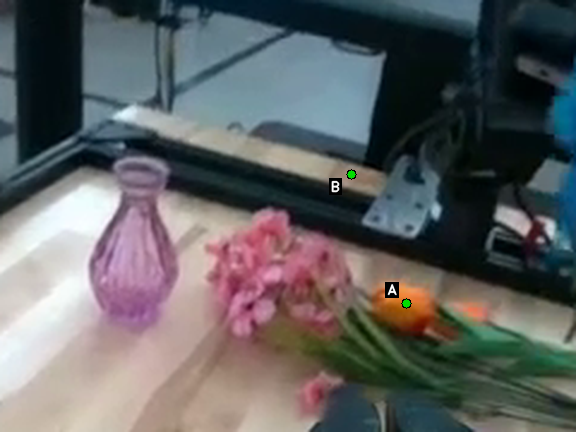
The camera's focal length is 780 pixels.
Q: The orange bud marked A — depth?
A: around 55 cm
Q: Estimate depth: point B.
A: around 84 cm
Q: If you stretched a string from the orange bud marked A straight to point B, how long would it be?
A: around 30 cm
